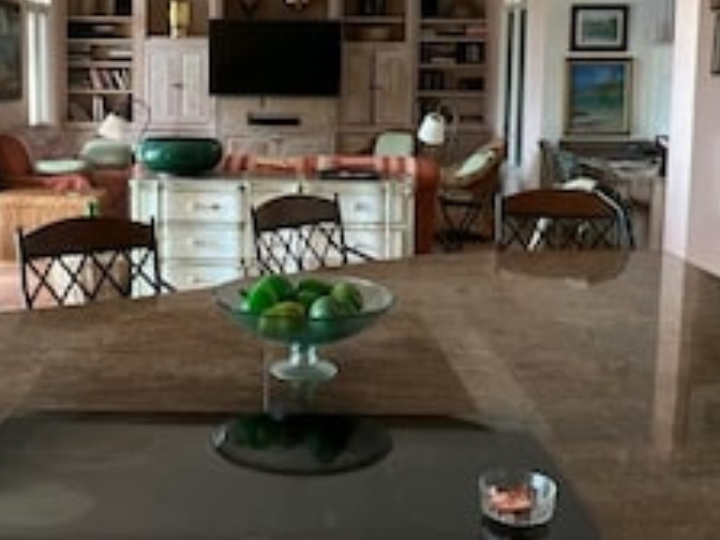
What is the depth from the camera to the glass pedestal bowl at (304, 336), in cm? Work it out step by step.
Edges: (218, 304), (393, 297)
Real size across the line of sight: about 28.9 cm
Apparent size = sqrt((393 - 218)^2 + (304 - 297)^2) = 175 px
Focal length: about 1010 px
Depth = focal length * real size / apparent size = 1010 * 28.9 / 175 = 166.8 cm
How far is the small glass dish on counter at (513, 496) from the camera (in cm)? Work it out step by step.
Edges: (478, 499), (558, 499)
Real size across the line of sight: about 10.0 cm
Apparent size = 558 - 478 = 80 px
Depth = focal length * real size / apparent size = 1010 * 10.0 / 80 = 126.2 cm
